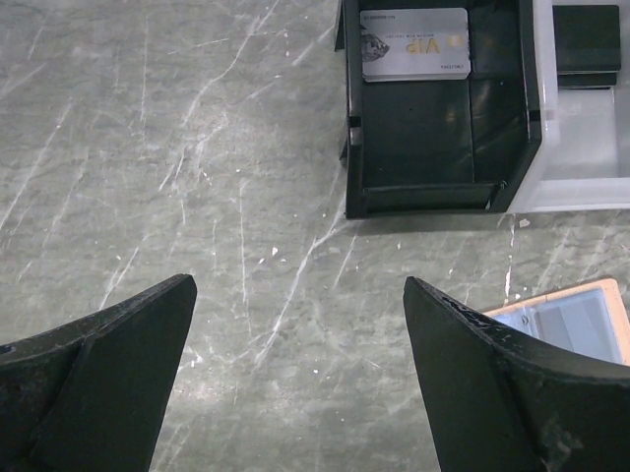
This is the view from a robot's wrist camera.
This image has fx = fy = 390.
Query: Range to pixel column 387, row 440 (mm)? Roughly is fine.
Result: 309
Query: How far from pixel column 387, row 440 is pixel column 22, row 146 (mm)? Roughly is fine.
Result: 382
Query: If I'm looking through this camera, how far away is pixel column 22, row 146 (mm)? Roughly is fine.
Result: 312
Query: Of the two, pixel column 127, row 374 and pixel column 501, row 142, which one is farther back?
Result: pixel column 501, row 142
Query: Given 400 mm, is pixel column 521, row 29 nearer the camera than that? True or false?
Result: True.
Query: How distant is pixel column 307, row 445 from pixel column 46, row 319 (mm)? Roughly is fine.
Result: 235
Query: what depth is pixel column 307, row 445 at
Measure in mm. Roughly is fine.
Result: 308
